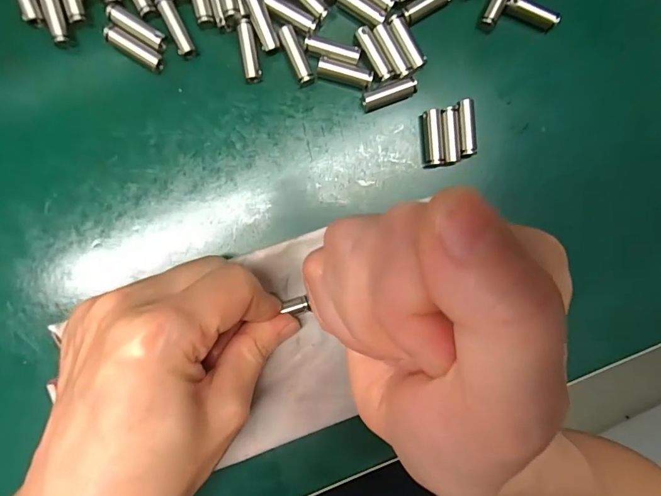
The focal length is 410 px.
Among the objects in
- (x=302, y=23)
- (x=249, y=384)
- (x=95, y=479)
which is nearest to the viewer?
(x=95, y=479)

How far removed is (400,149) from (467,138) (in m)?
0.030

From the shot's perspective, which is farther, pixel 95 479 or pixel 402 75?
pixel 402 75

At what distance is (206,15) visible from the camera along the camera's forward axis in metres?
0.173

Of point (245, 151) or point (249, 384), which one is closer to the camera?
point (249, 384)

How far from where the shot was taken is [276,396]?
185 millimetres

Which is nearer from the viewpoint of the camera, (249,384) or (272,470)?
(249,384)

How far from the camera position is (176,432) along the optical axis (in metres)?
0.124

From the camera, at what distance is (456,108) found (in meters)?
0.184

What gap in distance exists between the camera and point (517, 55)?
0.191 metres

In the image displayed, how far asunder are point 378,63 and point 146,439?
0.168m

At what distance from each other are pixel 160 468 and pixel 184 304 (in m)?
0.049

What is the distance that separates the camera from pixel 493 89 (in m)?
0.191

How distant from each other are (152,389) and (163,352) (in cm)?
1.1

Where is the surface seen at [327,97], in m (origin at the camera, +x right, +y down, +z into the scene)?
(-0.001, -0.068, 0.185)

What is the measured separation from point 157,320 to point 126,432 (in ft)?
0.108

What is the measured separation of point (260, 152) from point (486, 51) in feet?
0.379

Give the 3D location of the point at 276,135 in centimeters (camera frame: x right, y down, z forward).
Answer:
(-2.4, -5.1, 18.4)

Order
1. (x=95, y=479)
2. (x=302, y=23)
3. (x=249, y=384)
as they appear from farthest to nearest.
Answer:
(x=302, y=23) > (x=249, y=384) > (x=95, y=479)

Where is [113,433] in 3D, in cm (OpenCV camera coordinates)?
(-6.2, 5.3, 11.7)

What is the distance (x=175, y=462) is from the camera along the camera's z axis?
126 mm

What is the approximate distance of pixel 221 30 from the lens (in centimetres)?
17.7

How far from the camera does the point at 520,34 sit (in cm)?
19.0
